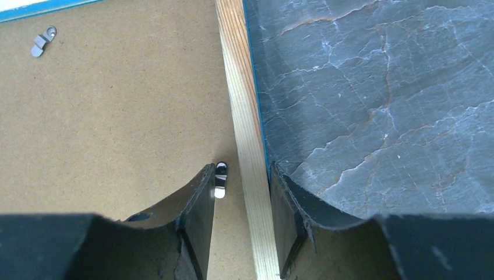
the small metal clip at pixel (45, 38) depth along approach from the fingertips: 83 millimetres
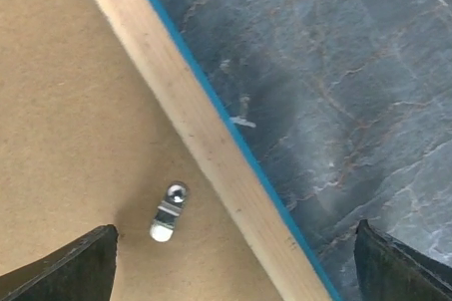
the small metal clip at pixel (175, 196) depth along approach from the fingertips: 16 millimetres
